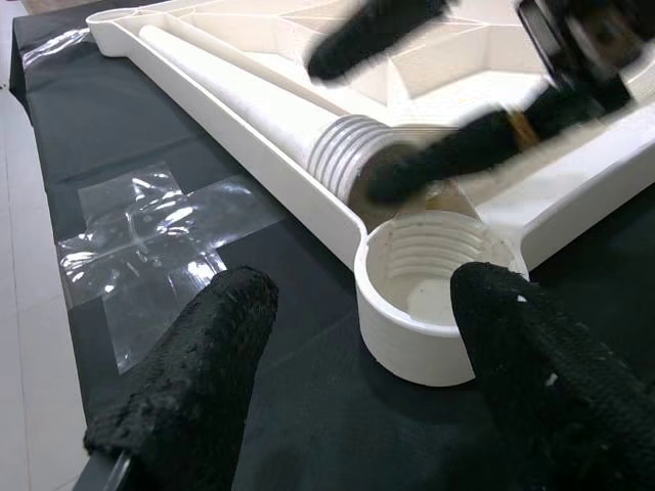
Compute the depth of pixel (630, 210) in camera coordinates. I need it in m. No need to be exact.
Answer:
approximately 0.21 m
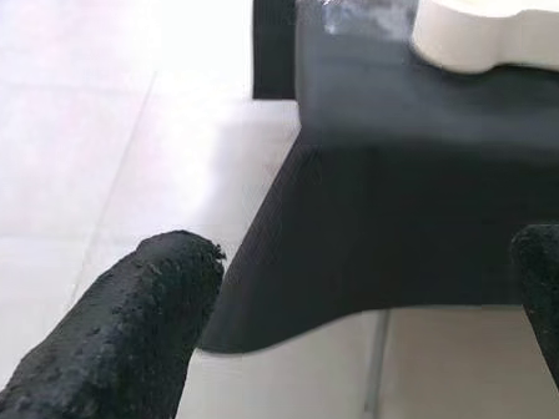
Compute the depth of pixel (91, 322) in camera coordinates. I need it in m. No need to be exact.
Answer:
approximately 0.07 m
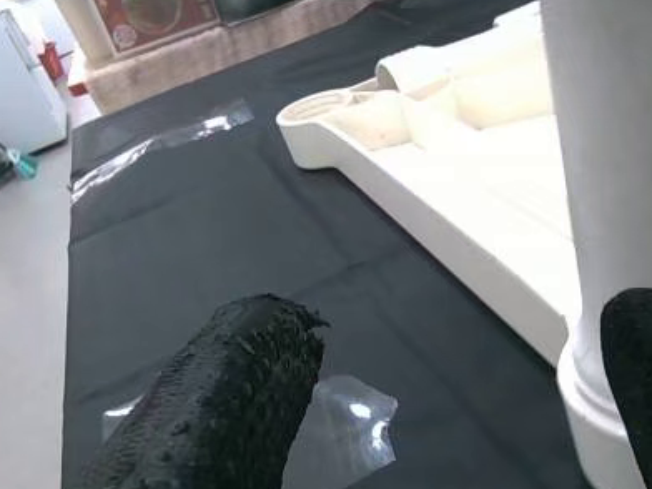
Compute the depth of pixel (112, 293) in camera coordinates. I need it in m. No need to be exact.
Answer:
approximately 0.41 m
